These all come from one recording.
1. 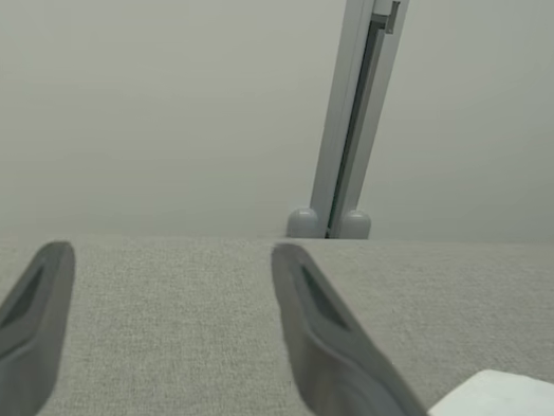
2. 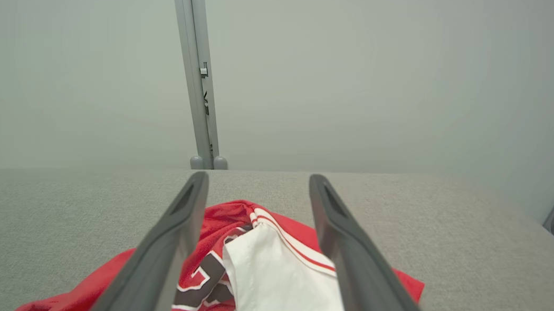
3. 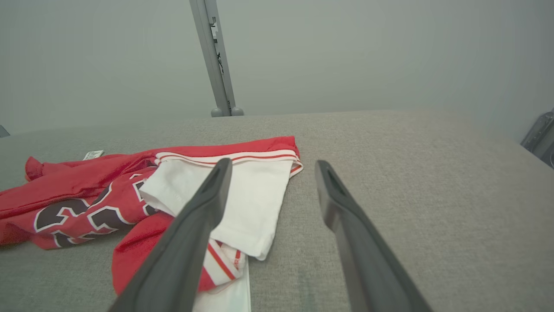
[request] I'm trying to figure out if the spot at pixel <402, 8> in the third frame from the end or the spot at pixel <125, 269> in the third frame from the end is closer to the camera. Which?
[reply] Checking the spot at pixel <402, 8> in the third frame from the end against the spot at pixel <125, 269> in the third frame from the end, the one with less depth is the spot at pixel <125, 269> in the third frame from the end.
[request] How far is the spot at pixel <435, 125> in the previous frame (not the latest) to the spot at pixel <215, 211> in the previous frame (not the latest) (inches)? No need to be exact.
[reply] From the spot at pixel <435, 125> in the previous frame (not the latest) to the spot at pixel <215, 211> in the previous frame (not the latest) it is 25 inches.
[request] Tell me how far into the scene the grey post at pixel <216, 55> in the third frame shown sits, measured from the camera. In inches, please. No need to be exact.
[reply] Measured from the camera, the grey post at pixel <216, 55> in the third frame shown is 24 inches away.
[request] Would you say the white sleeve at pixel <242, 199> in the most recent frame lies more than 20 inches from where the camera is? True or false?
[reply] false
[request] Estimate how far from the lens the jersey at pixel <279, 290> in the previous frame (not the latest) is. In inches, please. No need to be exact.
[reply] The camera is separated from the jersey at pixel <279, 290> in the previous frame (not the latest) by 8 inches.
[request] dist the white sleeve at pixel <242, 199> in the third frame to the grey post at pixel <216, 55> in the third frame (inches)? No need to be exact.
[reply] Between the white sleeve at pixel <242, 199> in the third frame and the grey post at pixel <216, 55> in the third frame, the distance is 21 inches.
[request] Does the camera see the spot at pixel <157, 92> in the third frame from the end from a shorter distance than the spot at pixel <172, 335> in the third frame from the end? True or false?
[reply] false
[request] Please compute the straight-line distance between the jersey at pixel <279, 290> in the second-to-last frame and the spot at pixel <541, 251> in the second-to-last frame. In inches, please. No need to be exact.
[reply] The actual distance between the jersey at pixel <279, 290> in the second-to-last frame and the spot at pixel <541, 251> in the second-to-last frame is close to 12 inches.
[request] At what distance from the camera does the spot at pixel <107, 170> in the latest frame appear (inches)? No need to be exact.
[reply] The camera is separated from the spot at pixel <107, 170> in the latest frame by 9 inches.
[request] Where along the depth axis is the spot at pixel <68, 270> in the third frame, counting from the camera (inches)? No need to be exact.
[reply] The depth of the spot at pixel <68, 270> in the third frame is 7 inches.
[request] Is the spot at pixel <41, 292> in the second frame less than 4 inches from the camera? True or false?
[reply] false
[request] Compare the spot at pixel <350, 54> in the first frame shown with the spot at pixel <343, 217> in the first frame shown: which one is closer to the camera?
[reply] Of the spot at pixel <350, 54> in the first frame shown and the spot at pixel <343, 217> in the first frame shown, the lower depth value goes to the spot at pixel <350, 54> in the first frame shown.
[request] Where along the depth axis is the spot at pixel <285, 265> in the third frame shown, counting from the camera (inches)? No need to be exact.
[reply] Along the camera's viewing axis, the spot at pixel <285, 265> in the third frame shown is 7 inches out.
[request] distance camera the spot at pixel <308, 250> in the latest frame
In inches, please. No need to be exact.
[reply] The picture puts the spot at pixel <308, 250> in the latest frame at a depth of 7 inches.
